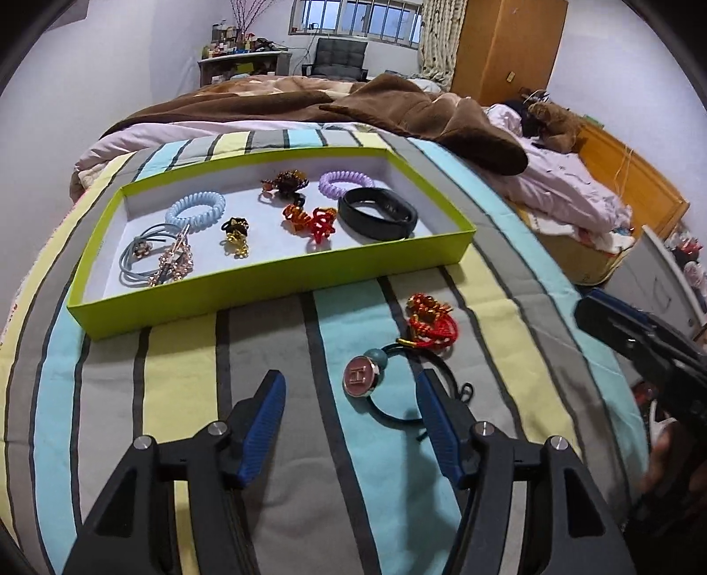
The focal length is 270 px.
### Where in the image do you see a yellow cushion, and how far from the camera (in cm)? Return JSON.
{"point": null, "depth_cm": null}

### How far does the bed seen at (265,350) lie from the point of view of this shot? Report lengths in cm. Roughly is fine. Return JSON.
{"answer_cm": 14}

